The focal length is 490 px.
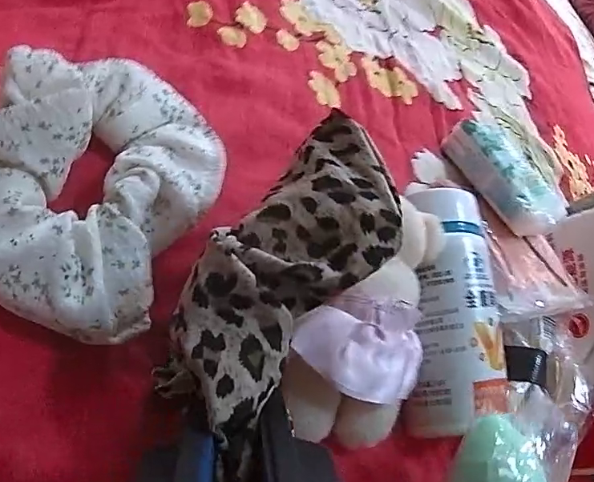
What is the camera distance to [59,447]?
0.395 ft

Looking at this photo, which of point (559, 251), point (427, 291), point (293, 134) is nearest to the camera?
point (427, 291)

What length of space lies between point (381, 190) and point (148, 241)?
7.2 centimetres

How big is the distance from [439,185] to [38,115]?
213mm

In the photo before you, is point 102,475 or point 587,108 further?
point 587,108

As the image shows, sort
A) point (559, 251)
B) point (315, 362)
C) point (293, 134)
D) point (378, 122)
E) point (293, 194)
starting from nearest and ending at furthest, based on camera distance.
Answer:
point (293, 194) < point (315, 362) < point (293, 134) < point (378, 122) < point (559, 251)

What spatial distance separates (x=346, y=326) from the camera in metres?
0.159

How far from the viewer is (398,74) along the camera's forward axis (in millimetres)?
296

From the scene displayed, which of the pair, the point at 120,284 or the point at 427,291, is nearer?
the point at 120,284

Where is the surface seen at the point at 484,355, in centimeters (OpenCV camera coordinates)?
(7.9, 4.6, 19.2)

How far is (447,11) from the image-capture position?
40.0 cm

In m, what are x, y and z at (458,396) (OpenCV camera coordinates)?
(0.067, 0.062, 0.186)

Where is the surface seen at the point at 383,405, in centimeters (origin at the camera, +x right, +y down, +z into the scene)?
(3.1, 5.7, 16.4)

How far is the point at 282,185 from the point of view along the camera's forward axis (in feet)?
0.418

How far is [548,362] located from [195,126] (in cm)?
22.6

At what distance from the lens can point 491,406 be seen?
0.614ft

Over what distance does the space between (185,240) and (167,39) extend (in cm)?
10.2

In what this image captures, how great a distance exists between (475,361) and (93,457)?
0.489 feet

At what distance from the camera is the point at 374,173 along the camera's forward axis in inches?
4.81

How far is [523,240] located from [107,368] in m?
0.242

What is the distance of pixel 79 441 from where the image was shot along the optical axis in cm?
12.5

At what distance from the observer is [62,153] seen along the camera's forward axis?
0.436 ft

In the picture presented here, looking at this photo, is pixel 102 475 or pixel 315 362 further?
pixel 315 362
